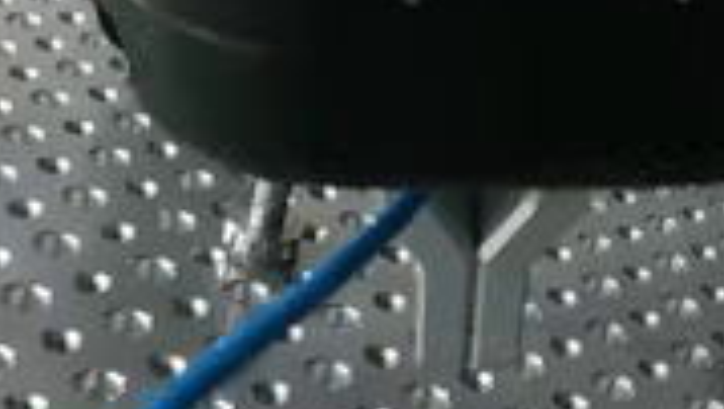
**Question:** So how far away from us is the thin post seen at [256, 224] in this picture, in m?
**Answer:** around 0.265 meters

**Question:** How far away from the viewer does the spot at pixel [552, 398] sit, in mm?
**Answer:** around 248 millimeters

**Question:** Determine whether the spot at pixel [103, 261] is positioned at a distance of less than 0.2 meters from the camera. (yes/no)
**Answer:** no

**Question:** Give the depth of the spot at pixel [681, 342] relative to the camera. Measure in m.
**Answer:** around 0.278 meters

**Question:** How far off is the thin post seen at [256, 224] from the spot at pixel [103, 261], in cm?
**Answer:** around 3.4 centimeters

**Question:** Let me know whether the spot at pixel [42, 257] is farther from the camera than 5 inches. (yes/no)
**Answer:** yes

